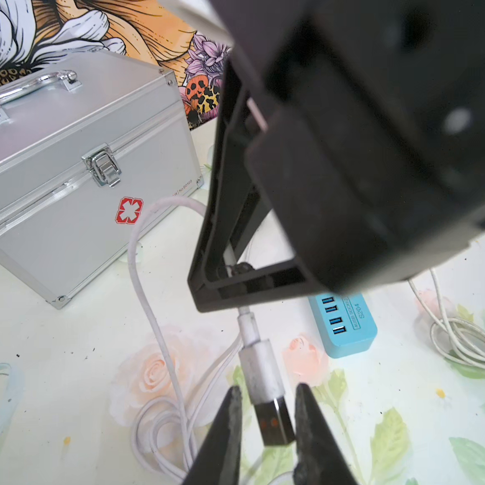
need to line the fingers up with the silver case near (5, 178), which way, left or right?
That's left.
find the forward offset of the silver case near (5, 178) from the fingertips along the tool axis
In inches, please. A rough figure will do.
Approximately 7 inches.
